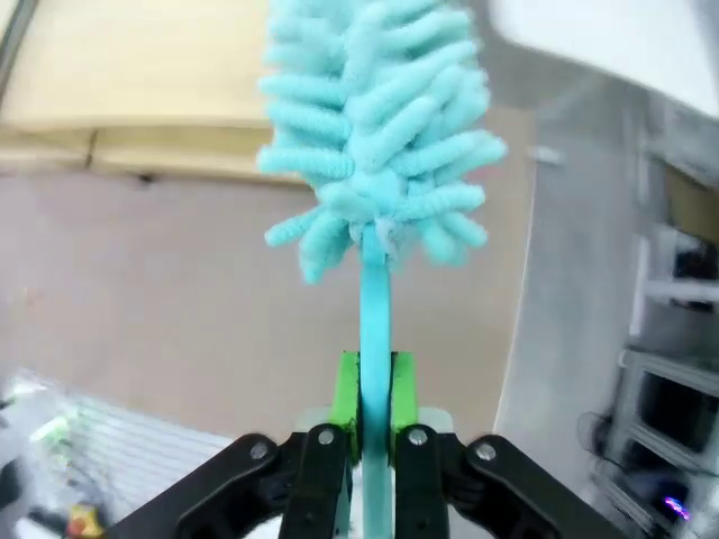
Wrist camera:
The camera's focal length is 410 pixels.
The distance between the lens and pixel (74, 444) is 0.754 meters.
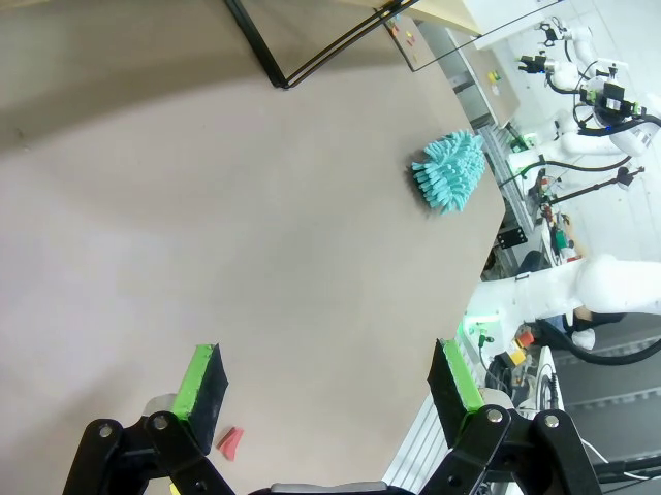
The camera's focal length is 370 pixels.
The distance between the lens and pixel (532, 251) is 1.993 meters.
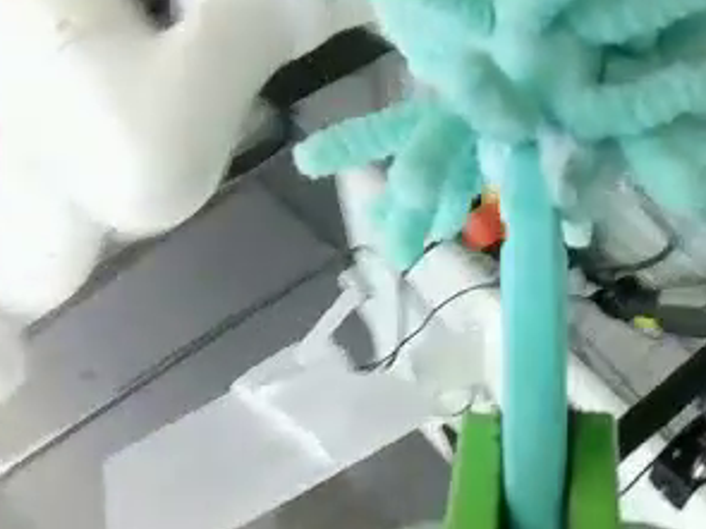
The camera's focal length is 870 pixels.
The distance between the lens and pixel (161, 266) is 4.078 meters.
